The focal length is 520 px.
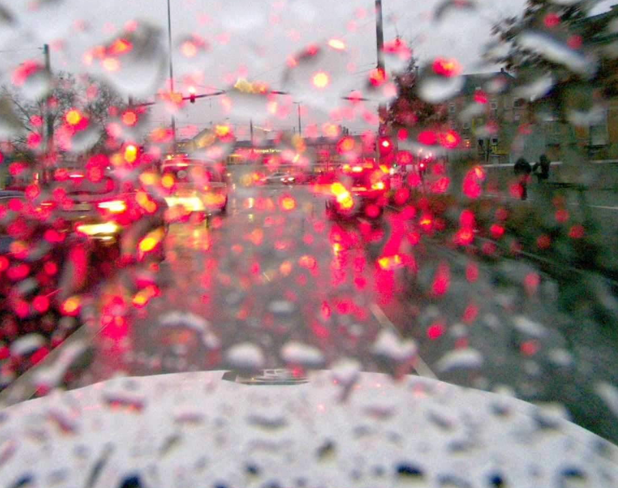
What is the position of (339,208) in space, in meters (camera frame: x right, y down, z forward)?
(0.90, -1.21, 17.66)

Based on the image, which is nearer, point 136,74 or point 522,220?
point 522,220

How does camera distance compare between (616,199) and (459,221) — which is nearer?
(459,221)

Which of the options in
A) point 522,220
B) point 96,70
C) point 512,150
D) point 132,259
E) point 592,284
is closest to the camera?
point 592,284

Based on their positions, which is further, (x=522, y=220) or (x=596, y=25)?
(x=522, y=220)

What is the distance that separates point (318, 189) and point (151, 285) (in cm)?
1095

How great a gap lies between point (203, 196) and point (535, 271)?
11.7 m

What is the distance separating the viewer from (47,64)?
2050 cm

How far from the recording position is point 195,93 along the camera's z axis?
27244 mm

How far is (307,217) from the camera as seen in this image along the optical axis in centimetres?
1775

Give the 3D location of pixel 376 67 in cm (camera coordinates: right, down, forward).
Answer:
(359, -961, 2819)

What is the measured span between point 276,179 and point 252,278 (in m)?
60.0

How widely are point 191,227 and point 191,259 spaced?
1.05 m

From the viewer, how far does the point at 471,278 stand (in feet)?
25.5

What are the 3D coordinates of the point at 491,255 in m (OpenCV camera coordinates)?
(3.85, 0.18, 11.88)

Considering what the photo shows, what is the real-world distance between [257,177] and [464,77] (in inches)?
2296

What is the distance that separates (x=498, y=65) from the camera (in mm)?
9577

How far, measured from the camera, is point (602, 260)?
776 centimetres

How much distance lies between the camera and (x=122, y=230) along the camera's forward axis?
30.2ft

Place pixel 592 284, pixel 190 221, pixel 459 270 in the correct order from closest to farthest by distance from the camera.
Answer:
pixel 592 284, pixel 459 270, pixel 190 221

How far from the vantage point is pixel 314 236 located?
17.6 m

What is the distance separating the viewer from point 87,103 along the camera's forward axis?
25845 millimetres

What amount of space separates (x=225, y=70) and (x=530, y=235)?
20.5 m
